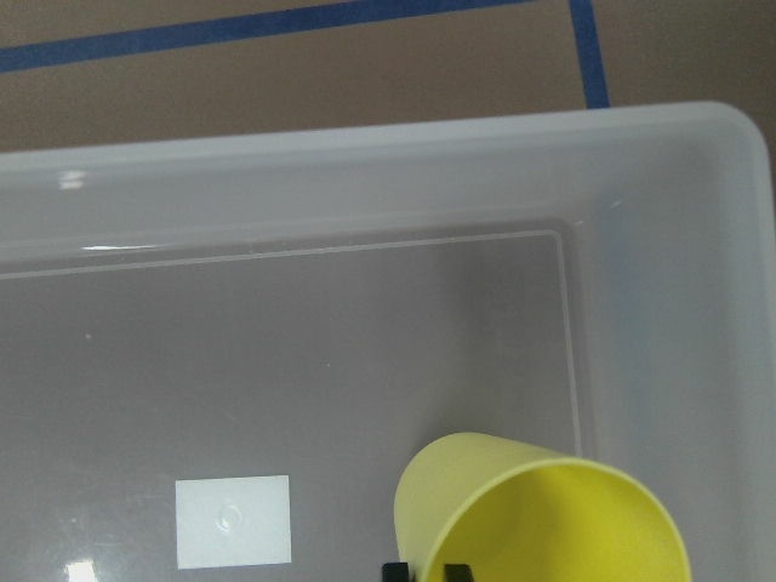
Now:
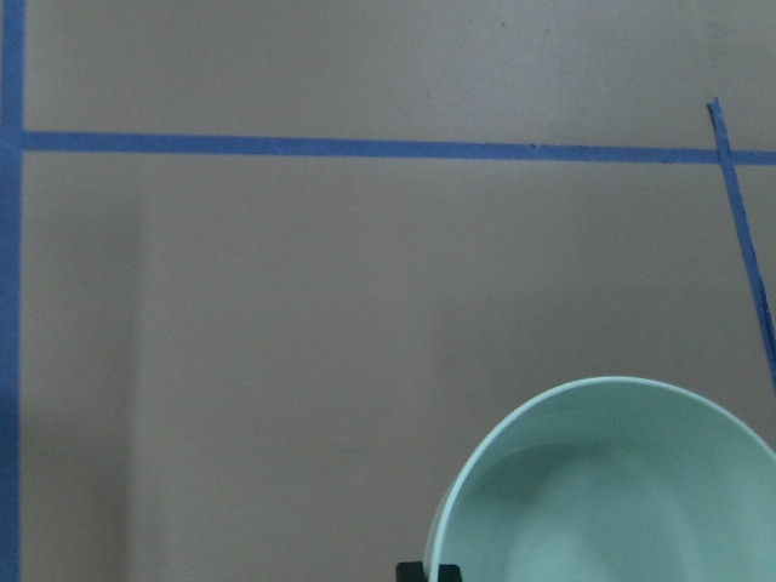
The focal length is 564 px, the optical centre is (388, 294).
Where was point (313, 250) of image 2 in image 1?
out of view
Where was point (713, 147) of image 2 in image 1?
out of view
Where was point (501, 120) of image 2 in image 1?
out of view
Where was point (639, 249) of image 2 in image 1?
out of view
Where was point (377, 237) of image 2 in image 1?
out of view
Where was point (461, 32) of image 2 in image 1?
out of view
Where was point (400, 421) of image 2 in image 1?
out of view
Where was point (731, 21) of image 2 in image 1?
out of view
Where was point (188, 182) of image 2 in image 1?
out of view
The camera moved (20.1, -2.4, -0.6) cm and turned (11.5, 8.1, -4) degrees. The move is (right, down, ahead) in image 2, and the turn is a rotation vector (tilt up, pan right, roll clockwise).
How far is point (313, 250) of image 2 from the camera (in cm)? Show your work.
Match in image 1: out of view, so can't triangulate
Estimated depth: about 29.2 cm
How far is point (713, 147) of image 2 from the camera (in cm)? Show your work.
Match in image 1: out of view, so can't triangulate
Estimated depth: about 35.7 cm
